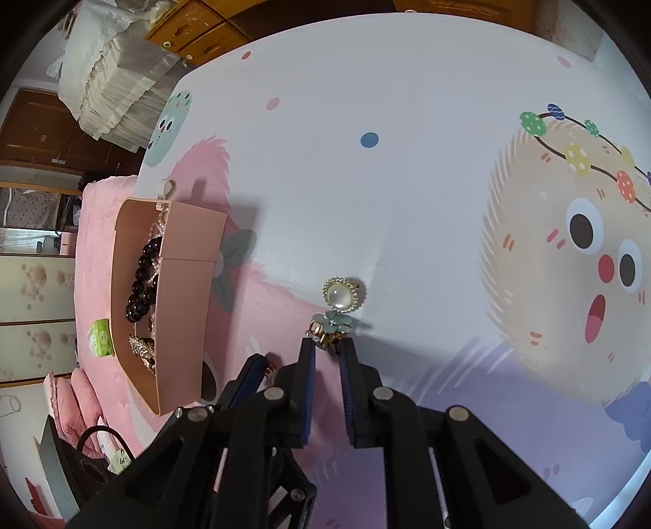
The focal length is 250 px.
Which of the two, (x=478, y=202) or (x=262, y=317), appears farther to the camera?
(x=262, y=317)

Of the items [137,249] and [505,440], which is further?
[137,249]

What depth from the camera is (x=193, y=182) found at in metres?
0.19

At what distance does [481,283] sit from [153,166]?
0.36m

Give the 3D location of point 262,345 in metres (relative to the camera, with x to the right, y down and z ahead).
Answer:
(-0.042, 0.042, 0.155)

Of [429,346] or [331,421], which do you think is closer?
[429,346]

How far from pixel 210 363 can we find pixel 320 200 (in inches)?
5.99

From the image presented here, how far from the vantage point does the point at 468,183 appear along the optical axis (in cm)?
10.2

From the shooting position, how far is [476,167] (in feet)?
0.33

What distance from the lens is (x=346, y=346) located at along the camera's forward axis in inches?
4.41

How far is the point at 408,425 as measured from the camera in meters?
0.06

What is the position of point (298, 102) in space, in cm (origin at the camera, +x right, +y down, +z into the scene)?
(-2.1, -12.6, 14.3)

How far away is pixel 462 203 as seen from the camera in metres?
0.10

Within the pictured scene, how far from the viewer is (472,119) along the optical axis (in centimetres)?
9.7

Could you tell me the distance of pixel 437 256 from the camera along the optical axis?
0.11m

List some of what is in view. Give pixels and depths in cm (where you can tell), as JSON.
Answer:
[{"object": "round pearl brooch", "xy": [344, 294], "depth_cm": 12.6}, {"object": "teal flower", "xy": [334, 322], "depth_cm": 12.9}, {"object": "box", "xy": [187, 293], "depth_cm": 15.6}, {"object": "green packet", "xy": [100, 338]}]

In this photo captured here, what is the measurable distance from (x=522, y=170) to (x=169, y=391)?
27.5 cm

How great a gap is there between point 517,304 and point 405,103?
0.12 metres
